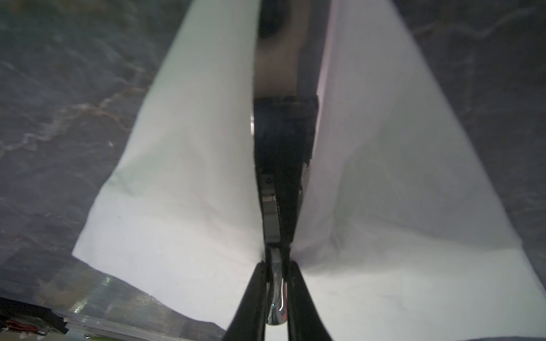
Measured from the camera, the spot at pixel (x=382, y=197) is 6.5 cm away.
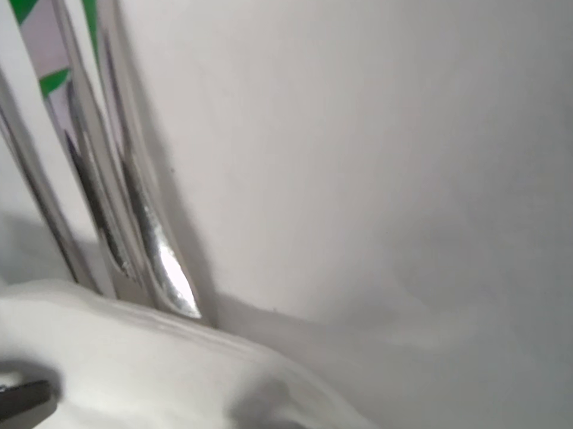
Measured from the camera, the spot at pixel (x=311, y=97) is 7.1 cm away.
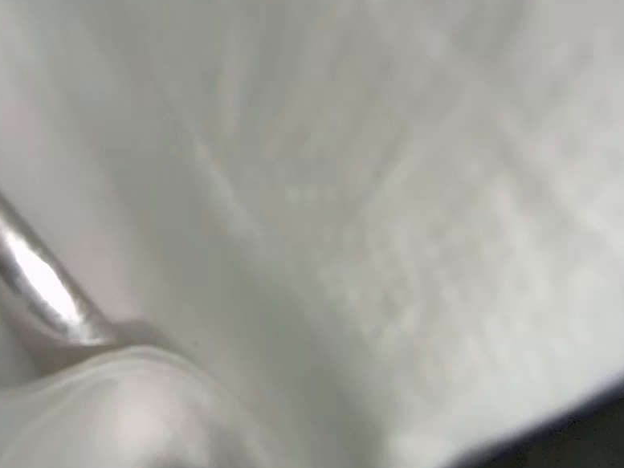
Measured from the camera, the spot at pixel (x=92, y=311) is 8.0 cm away.
